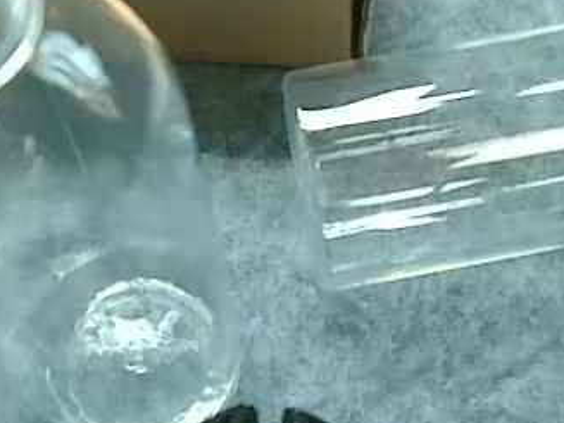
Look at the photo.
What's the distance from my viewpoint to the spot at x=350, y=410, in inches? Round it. 6 inches
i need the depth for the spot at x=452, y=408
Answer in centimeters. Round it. 15 centimeters
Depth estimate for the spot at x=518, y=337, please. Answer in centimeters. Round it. 15 centimeters
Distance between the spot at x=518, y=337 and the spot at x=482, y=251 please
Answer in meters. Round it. 0.02 meters
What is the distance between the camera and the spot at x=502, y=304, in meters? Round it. 0.16 meters
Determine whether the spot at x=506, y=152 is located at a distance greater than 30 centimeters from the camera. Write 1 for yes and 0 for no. 0
